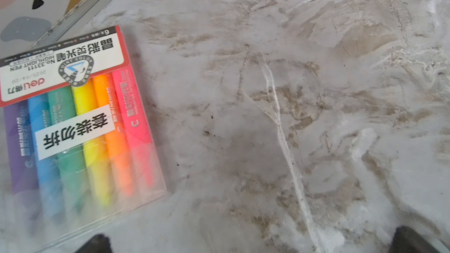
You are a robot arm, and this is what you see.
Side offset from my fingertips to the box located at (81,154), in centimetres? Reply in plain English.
Maybe 11.2 centimeters to the left.

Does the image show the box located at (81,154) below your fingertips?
No.

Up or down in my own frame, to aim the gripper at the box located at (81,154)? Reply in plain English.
It's down.

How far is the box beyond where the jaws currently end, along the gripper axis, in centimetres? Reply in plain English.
Close to 8.8 centimeters.

